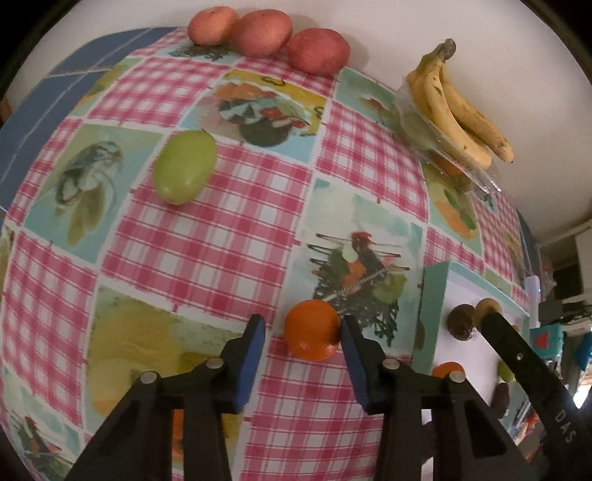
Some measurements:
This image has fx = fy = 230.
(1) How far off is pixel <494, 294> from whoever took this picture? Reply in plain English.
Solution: Estimated at 7.7 inches.
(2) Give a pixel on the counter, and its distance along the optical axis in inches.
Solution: <236, 236>, 5.6 inches
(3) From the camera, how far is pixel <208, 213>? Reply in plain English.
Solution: Maybe 5.5 inches.
